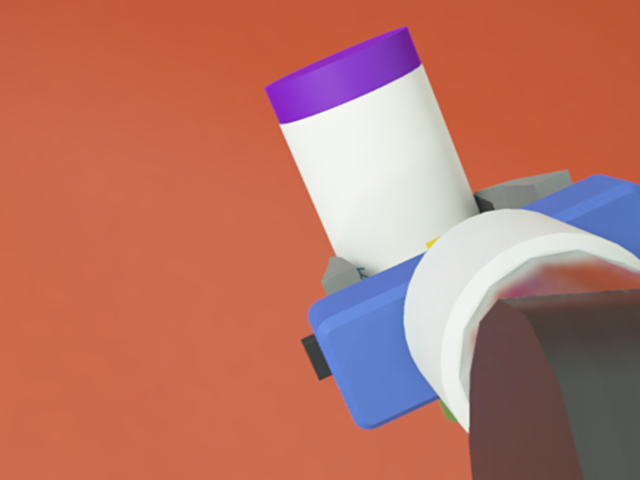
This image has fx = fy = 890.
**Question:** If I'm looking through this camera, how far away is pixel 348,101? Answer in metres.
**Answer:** 0.32 m.

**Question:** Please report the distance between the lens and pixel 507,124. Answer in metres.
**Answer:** 1.83 m.

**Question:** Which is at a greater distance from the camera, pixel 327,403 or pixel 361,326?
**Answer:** Pixel 327,403.

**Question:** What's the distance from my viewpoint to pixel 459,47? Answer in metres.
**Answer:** 1.95 m.

